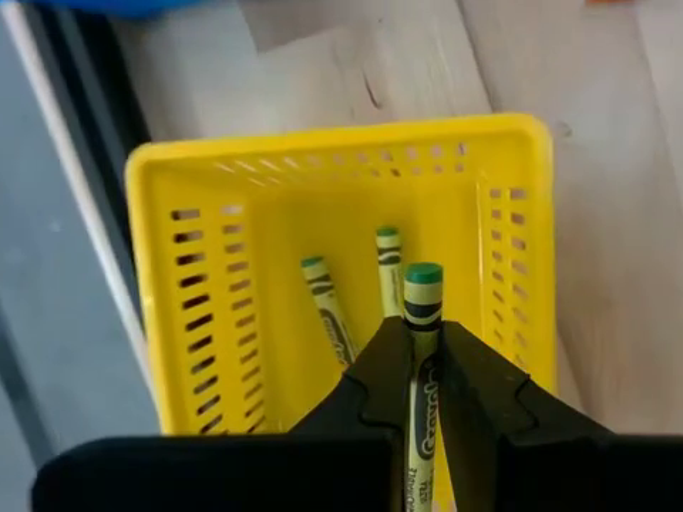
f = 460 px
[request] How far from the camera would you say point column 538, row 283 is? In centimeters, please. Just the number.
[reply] 11.2
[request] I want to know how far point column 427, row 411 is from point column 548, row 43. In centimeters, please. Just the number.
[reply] 13.4
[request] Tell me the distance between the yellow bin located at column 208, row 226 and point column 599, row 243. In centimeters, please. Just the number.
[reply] 13.8
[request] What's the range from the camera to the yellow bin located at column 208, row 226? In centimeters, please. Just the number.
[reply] 15.8
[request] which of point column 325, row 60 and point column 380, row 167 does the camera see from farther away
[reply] point column 325, row 60
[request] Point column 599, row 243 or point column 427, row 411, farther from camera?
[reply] point column 599, row 243
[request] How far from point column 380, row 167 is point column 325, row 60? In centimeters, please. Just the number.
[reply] 5.5
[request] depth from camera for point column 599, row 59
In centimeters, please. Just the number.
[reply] 15.1
